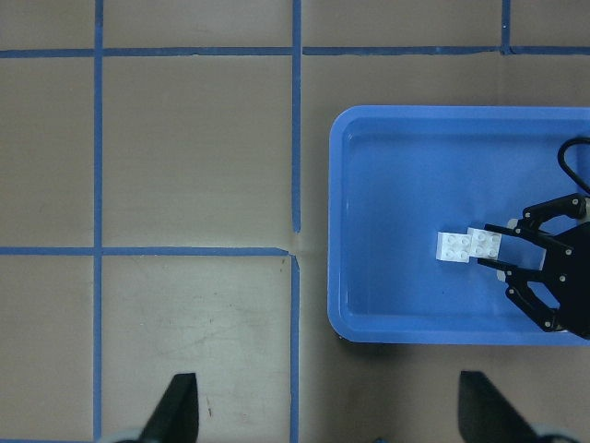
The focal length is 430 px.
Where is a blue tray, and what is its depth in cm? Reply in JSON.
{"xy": [418, 171], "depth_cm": 50.6}
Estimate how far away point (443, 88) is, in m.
0.505
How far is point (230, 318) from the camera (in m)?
0.514
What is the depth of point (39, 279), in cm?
52.1
